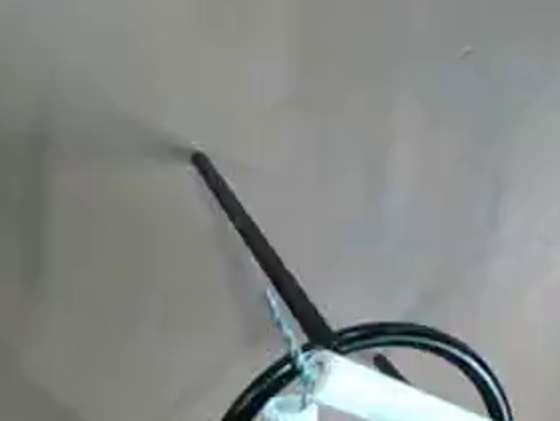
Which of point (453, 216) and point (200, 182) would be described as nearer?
point (200, 182)

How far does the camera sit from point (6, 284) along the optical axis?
0.265 meters

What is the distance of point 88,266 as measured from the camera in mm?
272

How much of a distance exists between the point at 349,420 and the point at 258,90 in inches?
5.50

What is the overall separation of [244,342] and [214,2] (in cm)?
12.2

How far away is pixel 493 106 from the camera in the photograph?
31.0cm

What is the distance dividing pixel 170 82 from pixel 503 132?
135 millimetres

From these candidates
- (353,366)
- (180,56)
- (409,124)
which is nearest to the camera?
(353,366)

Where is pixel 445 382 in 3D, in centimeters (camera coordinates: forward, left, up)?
(32.7, -7.2, -7.5)

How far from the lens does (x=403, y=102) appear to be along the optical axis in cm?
29.8

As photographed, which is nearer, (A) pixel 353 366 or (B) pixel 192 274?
(A) pixel 353 366

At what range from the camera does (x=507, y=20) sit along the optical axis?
30.5cm

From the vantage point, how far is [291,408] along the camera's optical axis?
14.5 centimetres

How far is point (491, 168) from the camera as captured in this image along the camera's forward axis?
0.315 metres

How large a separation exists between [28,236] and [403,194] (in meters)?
0.138

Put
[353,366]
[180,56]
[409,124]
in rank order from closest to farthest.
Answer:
[353,366]
[180,56]
[409,124]

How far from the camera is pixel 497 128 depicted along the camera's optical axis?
1.026 ft

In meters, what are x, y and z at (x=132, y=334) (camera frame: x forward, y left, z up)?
(0.281, 0.053, -0.045)

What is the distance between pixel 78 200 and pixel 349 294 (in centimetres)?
10.8

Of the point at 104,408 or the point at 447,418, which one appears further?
the point at 104,408

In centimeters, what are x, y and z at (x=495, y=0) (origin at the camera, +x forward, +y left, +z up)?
(30.2, -8.3, 8.0)

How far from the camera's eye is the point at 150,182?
0.898 ft

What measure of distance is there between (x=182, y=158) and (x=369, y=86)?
0.075 meters
